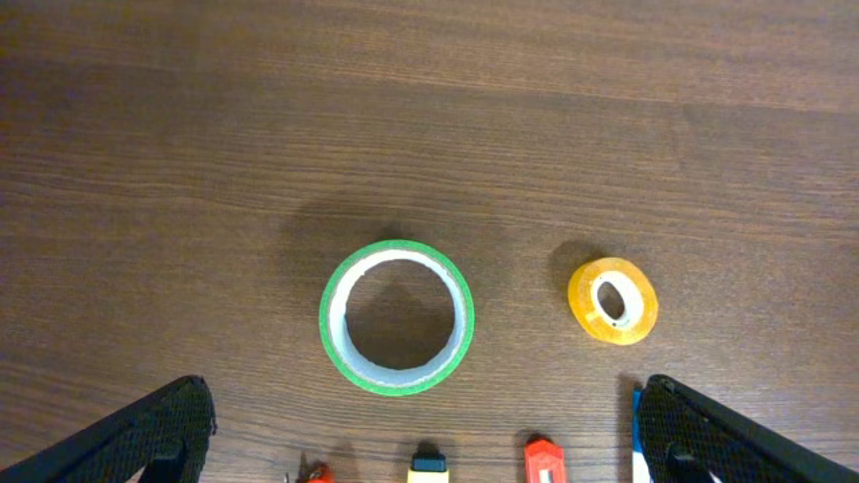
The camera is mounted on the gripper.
**Question:** Fingertip proximity: the green tape roll at 385,381 or the yellow tape roll at 622,330?
**Answer:** the green tape roll

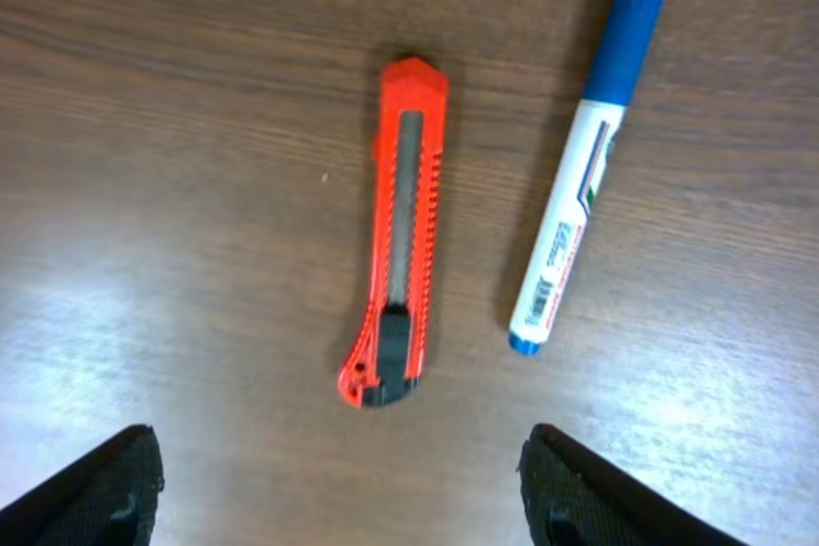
**Question:** Fingertip proximity: the marker at 607,96 or the red utility knife at 381,372?
**Answer:** the red utility knife

